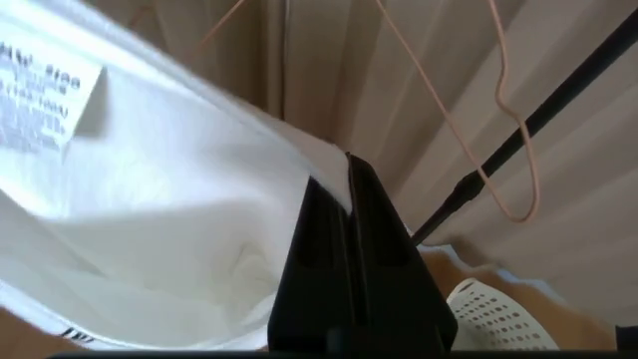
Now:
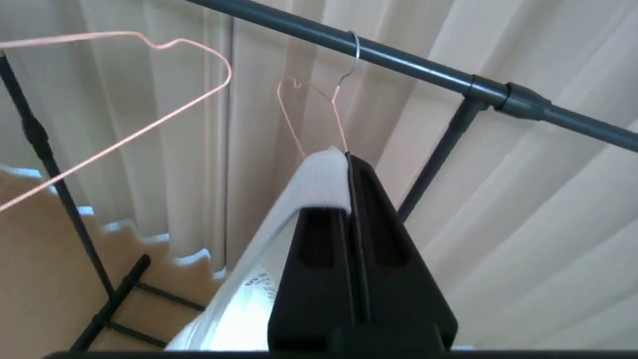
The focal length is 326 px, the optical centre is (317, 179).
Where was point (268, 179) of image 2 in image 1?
[332, 95]
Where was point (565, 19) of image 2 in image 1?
out of view
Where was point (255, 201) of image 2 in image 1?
[317, 122]
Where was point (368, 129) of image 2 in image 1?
[466, 23]
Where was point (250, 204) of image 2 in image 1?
[311, 126]
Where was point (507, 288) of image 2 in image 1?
[613, 227]
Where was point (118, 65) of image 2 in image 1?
out of view
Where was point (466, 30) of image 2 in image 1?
out of view
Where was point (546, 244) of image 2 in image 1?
out of view
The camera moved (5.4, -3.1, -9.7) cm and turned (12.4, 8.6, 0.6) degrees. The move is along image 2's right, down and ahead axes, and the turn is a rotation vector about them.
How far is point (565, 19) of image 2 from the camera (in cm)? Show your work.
Same point in image 1: out of view, so can't triangulate
Depth by eye: about 52.4 cm
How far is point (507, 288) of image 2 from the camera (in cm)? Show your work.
Same point in image 1: (613, 227)
Lens distortion: small
With the camera's turn undone = (613, 227) rotated by (-12.4, -8.6, -0.6) degrees = (547, 290)
Shift in x = 547 - 507 = 40 px
Pixels from centre = 547 - 317 = 230 px
Depth = (focal length * move right - pixels from centre * move ahead) / shift = (326 * 5.4 - 230 * (-9.7)) / 40 = (1760.4 - (-2231)) / 40 = 3991.4 / 40 = 99.8 cm
